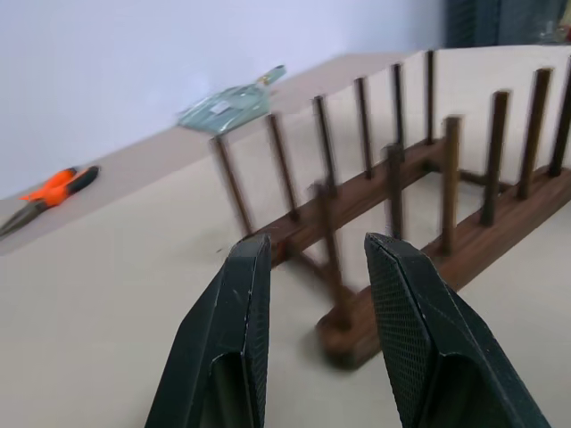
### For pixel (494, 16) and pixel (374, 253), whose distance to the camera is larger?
pixel (494, 16)

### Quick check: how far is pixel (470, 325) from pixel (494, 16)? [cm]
104.6

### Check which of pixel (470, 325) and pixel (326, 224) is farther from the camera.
pixel (326, 224)

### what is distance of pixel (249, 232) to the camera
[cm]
23.2

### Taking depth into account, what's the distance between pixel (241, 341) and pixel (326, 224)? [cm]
7.7

